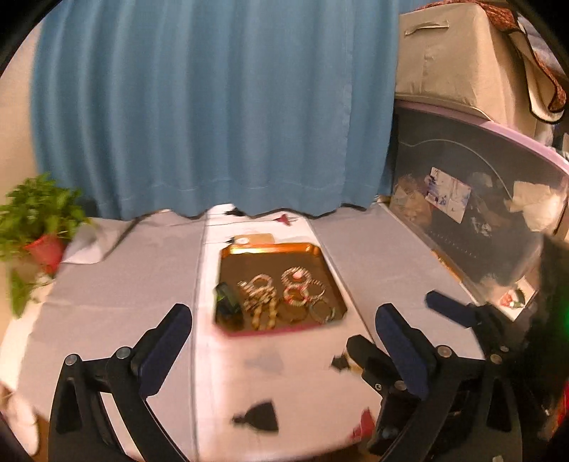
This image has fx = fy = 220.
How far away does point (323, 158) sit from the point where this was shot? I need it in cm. 58.5 cm.
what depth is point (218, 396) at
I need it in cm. 26.3 cm.
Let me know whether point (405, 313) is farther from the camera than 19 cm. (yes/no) Yes.
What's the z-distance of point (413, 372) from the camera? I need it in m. 0.065 m.
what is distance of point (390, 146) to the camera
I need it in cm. 68.3 cm.
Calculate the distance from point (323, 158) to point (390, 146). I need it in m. 0.321 m.
